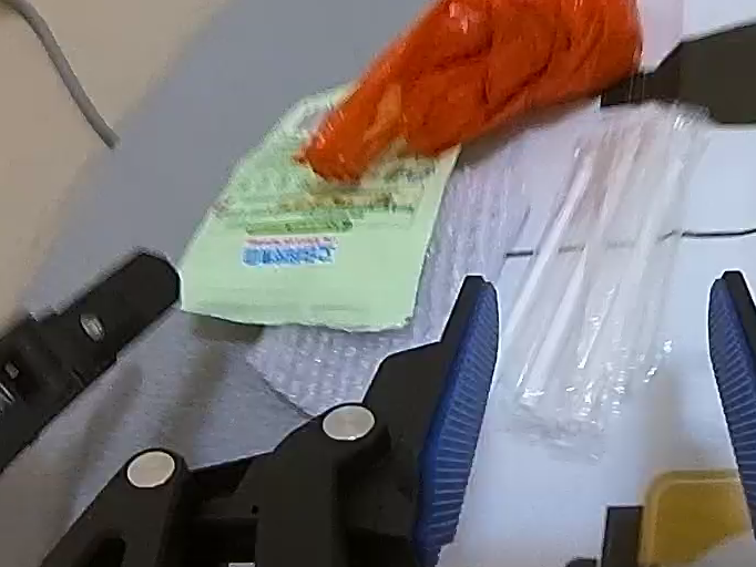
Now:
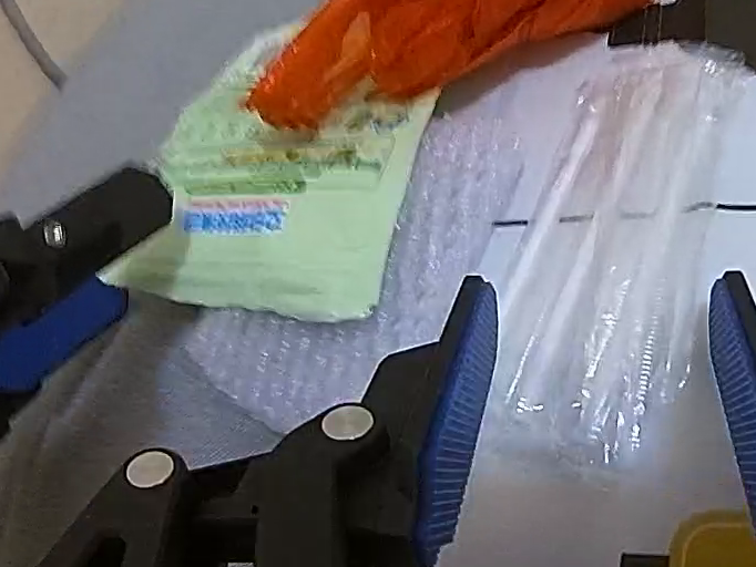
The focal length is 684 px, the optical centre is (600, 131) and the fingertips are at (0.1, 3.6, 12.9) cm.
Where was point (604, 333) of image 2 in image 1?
[592, 334]
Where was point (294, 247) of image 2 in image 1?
[341, 274]
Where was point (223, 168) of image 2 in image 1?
[278, 213]
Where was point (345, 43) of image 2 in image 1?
[380, 110]
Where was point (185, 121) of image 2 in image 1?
[241, 175]
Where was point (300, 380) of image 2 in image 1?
[348, 380]
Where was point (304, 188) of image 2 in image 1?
[350, 227]
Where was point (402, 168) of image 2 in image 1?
[431, 210]
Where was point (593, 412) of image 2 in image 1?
[583, 395]
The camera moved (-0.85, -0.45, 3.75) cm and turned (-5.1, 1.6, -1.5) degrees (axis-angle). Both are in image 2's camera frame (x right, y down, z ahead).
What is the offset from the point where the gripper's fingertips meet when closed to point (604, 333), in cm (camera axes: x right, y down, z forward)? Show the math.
Same point in image 1: (592, 334)
Lens distortion: small
Corrected for the turn = (592, 334) rotated by (5.1, -1.6, 1.5) degrees = (569, 269)
Disparity in y = 269 − 333 = -64 px
Pixels from centre = 269 − 131 = 138 px
Depth = (focal length × move down − pixels from centre × move ahead) / disparity = (684 × (-0.45) − 138 × 3.75) / (-64) = (-307.8 − 517.5) / (-64) = -825.3 / (-64) = 12.9 cm
Right of the camera = (x − centre x) × depth / focal length = (604 − 600) × 12.9 / 684 = 0.1 cm
Down from the camera = (y − centre y) × depth / focal length = (333 − 131) × 12.9 / 684 = 3.8 cm
Offset = (right, down, depth) − fingertips = (0.1, 3.8, 12.9) − (0.1, 3.6, 12.9) = (0.0, 0.2, 0.0) cm
If I closed now, would that point be between the fingertips? yes
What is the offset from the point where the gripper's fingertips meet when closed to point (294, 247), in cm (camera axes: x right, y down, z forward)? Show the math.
Same point in image 1: (341, 274)
Lens distortion: large, but it has little effect on this depth
Corrected for the turn = (341, 274) rotated by (5.1, -1.6, 1.5) degrees = (320, 206)
Disparity in y = 206 − 247 = -41 px
Pixels from centre = 206 − 131 = 75 px
Depth = (focal length × move down − pixels from centre × move ahead) / disparity = (684 × (-0.45) − 75 × 3.75) / (-41) = (-307.8 − 281.25) / (-41) = -589.05 / (-41) = 14.4 cm
Right of the camera ≈ -7.0 cm
Down from the camera ≈ 2.7 cm
Offset = (right, down, depth) − fingertips = (-7.0, 2.7, 14.4) − (0.1, 3.6, 12.9) = (-7.1, -0.9, 1.5) cm
If I closed now, would that point be between the fingertips? no
